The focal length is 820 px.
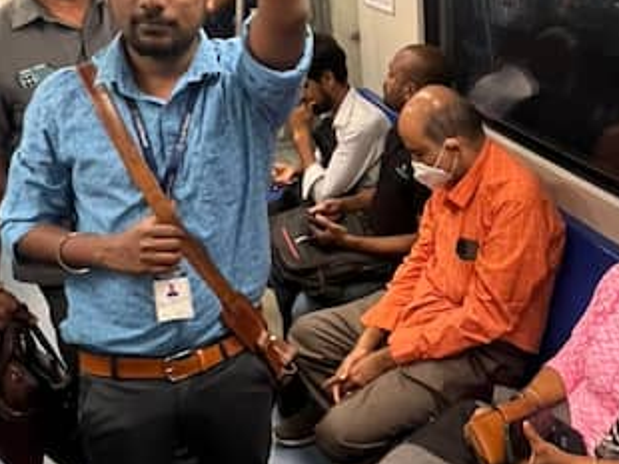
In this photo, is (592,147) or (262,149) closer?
(262,149)

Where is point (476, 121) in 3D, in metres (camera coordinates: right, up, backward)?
(0.60, 0.40, -2.92)

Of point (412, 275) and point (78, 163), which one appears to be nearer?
point (78, 163)

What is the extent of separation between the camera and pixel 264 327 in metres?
2.03

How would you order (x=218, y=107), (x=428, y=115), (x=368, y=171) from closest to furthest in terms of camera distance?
(x=218, y=107) < (x=428, y=115) < (x=368, y=171)

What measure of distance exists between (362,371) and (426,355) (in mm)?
277

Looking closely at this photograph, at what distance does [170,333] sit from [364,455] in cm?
109

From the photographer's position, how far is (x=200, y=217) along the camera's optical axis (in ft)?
6.18

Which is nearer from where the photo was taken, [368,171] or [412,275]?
[412,275]

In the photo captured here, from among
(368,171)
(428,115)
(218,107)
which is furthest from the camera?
(368,171)

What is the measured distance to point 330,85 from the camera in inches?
172

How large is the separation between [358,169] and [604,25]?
4.82 feet

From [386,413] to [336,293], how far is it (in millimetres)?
1016

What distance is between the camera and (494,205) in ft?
9.05

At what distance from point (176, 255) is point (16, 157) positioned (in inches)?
19.3

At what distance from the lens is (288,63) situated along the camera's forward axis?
1749 mm

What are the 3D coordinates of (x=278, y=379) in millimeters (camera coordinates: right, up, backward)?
(-72, -367, -2048)

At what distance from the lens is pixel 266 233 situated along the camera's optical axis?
6.70ft

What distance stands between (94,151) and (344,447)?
1367 mm

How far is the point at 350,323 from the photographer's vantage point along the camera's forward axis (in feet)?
11.0

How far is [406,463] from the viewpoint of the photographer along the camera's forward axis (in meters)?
2.12

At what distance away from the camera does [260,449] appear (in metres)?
2.12

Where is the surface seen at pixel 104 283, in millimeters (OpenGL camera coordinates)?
(-446, -118, -1906)
